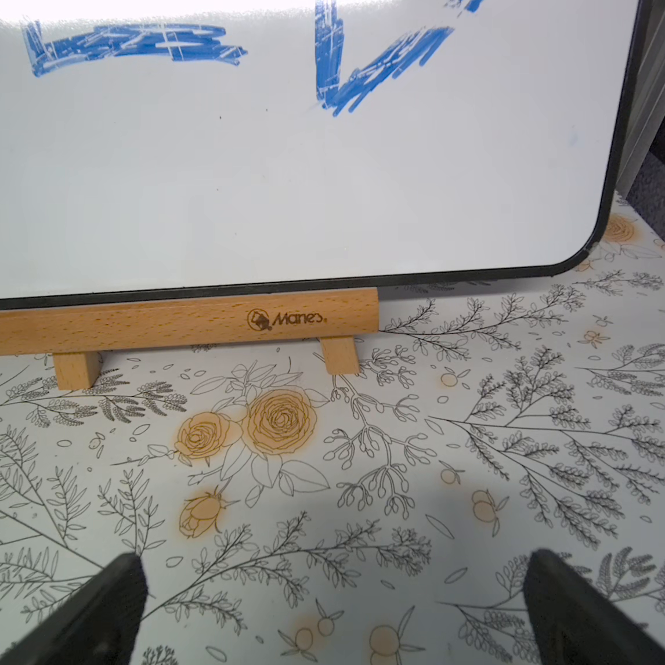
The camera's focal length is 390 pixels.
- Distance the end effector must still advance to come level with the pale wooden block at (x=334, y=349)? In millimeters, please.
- 131 millimeters
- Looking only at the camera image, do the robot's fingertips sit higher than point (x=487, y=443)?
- no
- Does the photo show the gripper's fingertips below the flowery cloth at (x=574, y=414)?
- yes
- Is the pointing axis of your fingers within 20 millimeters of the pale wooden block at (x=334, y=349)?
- yes
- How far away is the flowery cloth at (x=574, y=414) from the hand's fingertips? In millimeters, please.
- 164 millimeters
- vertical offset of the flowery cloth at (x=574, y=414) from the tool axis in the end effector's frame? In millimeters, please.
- down: 29 millimeters
